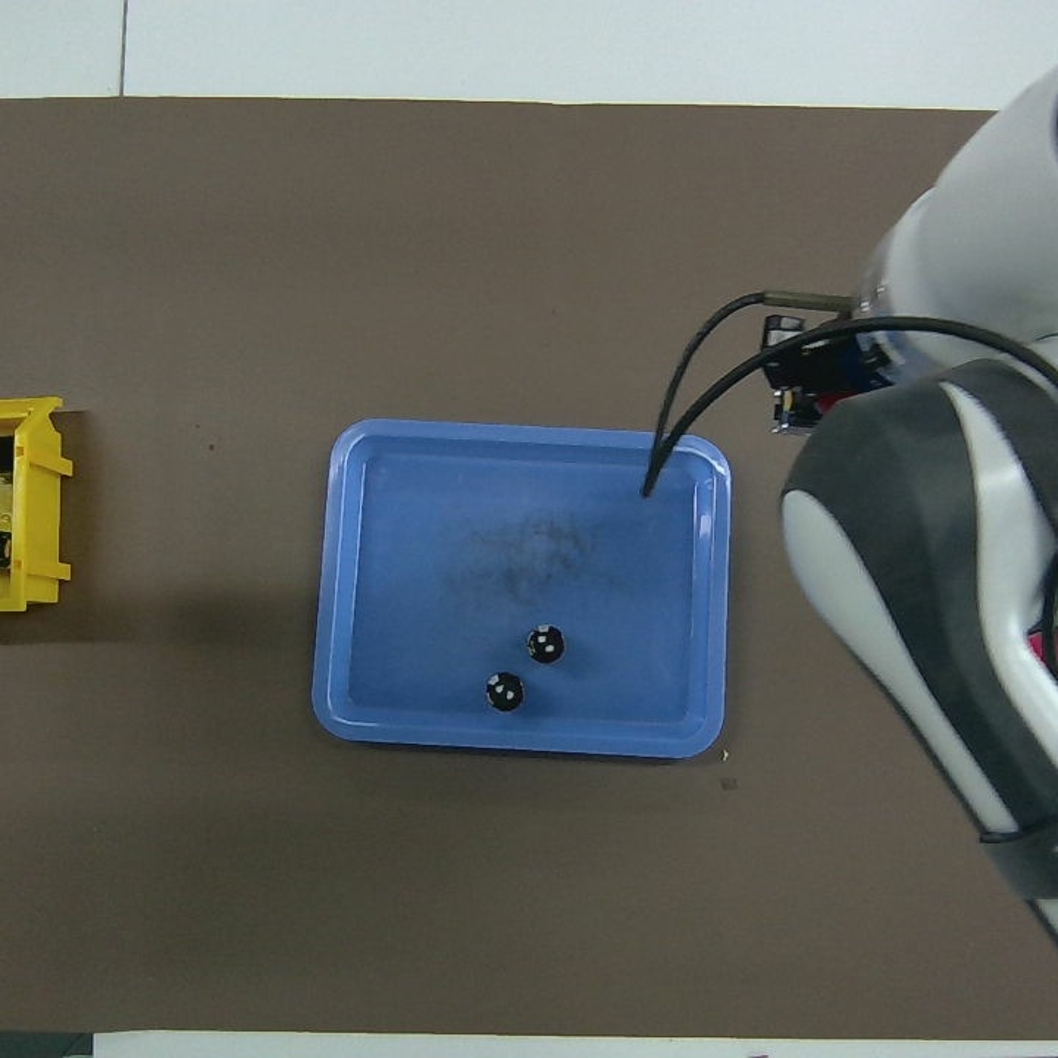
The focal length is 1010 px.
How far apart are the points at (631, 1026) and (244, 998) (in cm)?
31.3
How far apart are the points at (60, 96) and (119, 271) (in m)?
0.172
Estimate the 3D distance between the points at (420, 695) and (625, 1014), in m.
0.305
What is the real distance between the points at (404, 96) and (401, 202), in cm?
9.7
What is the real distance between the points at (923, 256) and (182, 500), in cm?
69.6
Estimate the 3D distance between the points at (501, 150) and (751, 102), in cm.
22.8
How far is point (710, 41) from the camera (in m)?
0.912
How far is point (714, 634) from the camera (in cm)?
82.4
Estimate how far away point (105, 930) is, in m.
0.814
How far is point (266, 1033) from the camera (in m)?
0.812
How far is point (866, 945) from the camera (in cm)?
81.5
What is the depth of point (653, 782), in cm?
83.6
